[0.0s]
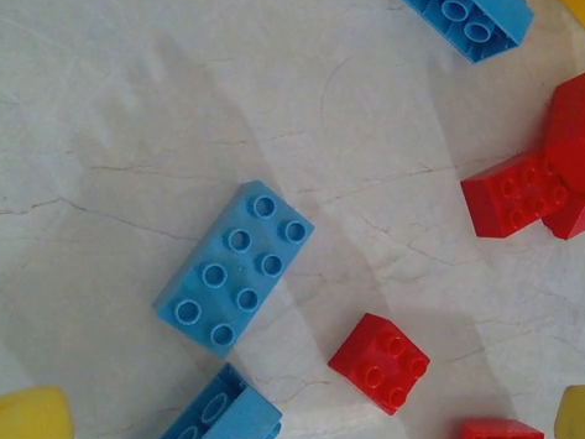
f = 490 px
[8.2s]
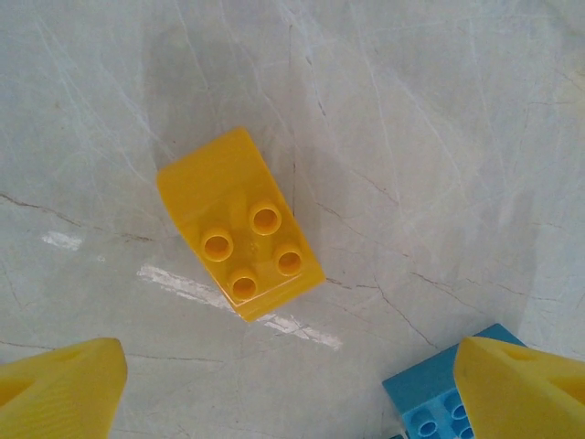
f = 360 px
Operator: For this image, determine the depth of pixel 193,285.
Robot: 132 mm
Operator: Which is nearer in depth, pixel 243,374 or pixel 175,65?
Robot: Pixel 175,65
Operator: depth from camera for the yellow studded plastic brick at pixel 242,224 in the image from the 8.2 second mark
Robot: 107 mm
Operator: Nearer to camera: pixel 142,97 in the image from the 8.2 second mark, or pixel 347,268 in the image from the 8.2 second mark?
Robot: Pixel 142,97 in the image from the 8.2 second mark
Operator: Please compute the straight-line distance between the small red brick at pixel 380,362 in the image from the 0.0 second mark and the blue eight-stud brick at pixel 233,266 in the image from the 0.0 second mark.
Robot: 78 mm
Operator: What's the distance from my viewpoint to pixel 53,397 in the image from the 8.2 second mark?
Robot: 66 mm
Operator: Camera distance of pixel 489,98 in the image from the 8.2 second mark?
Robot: 130 mm
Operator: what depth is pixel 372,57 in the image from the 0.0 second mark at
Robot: 230 mm
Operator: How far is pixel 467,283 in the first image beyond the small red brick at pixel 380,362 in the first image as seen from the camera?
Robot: 43 mm
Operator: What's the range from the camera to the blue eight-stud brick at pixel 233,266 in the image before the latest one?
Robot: 186 mm
